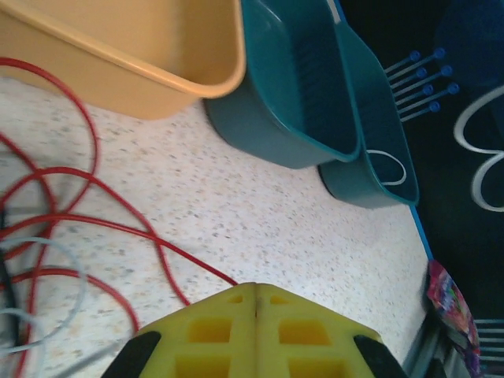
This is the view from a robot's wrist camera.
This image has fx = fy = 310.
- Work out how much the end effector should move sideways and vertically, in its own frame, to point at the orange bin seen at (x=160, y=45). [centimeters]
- 7.7 centimeters left; 6.4 centimeters up
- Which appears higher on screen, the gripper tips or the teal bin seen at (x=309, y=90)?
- the teal bin seen at (x=309, y=90)
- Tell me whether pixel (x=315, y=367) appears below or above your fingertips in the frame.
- below
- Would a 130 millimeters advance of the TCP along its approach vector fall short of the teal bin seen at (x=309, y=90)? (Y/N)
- Y
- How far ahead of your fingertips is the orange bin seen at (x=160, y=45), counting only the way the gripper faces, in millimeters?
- about 196 millimeters
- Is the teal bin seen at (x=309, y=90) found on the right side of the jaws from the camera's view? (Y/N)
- Y
